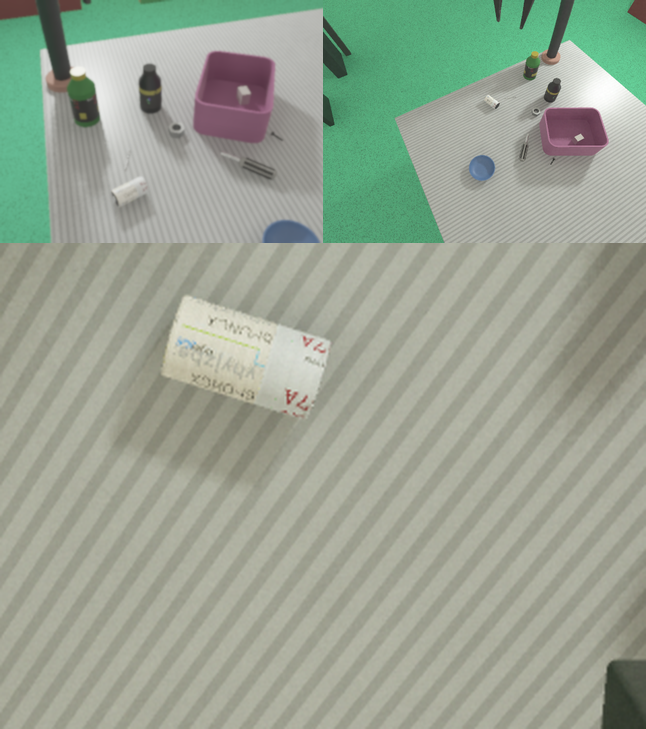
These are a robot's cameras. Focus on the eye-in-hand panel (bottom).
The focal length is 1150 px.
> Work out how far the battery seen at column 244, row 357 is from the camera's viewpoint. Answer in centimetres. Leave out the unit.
44.7
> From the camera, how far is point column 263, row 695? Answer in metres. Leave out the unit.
0.528
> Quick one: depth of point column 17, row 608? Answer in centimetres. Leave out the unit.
51.6
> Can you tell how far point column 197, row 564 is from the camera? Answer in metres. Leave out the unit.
0.509
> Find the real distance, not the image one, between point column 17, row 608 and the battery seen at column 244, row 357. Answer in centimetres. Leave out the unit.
16.5
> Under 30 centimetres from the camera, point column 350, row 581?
no
